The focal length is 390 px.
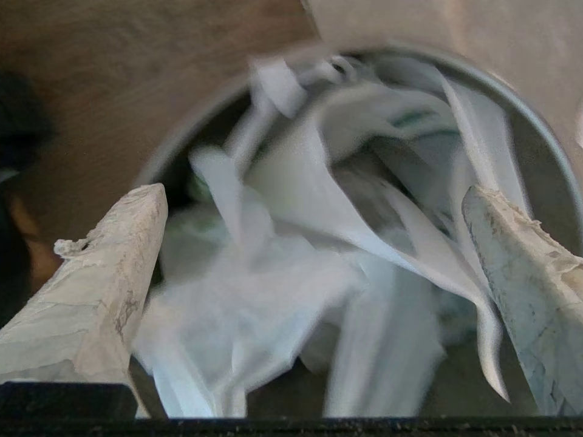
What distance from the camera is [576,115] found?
492 mm

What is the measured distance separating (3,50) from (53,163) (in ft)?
0.376

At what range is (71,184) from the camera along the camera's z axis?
15.99 inches

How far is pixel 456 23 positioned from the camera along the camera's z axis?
449mm

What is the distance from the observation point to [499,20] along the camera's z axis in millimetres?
457

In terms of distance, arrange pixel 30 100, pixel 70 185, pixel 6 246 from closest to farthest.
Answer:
1. pixel 6 246
2. pixel 30 100
3. pixel 70 185

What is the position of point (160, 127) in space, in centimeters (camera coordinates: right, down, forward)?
(-13.9, -9.6, 41.2)

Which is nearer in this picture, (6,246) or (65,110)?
(6,246)

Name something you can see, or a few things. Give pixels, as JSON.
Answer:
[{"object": "trash bag", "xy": [271, 291]}]

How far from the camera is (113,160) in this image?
1.343ft

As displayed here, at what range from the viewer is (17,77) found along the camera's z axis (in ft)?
1.079

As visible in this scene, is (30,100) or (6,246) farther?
(30,100)

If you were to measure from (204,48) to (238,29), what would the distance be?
0.041 metres

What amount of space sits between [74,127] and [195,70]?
0.450ft

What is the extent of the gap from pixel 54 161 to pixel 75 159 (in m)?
0.020

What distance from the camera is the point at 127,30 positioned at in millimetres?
391

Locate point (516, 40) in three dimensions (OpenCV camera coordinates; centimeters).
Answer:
(26.4, -20.9, 46.5)

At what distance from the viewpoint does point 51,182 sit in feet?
1.320
